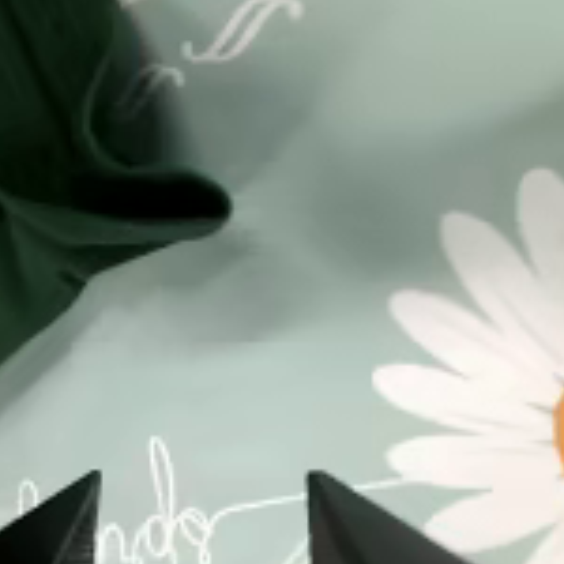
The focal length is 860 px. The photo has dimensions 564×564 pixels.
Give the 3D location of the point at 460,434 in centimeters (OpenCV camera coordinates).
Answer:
(4.4, 3.8, 21.9)

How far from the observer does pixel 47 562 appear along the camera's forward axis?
0.14m

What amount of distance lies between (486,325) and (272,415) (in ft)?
0.23

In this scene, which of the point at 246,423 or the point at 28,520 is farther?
the point at 246,423

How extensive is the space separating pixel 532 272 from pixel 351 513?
70 mm

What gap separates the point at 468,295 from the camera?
8.15 inches

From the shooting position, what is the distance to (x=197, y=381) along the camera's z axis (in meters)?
0.25

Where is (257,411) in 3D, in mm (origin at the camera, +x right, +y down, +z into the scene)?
(-7, 37, 247)

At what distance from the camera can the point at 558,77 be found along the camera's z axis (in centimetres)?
18.5

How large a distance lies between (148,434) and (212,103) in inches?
4.24

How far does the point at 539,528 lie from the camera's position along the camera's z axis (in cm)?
21.7

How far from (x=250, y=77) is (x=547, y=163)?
0.07 m

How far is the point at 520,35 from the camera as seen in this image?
186 mm

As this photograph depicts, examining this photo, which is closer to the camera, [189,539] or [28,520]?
[28,520]

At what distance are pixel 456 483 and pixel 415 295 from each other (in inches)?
2.00

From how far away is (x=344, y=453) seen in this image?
23.7 cm

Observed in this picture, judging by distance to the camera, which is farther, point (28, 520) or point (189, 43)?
point (189, 43)

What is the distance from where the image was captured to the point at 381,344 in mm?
222

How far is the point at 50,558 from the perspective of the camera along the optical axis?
0.467 ft

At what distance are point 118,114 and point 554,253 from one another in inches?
4.66

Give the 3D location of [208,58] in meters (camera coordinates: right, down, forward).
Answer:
(-0.019, -0.056, 0.219)
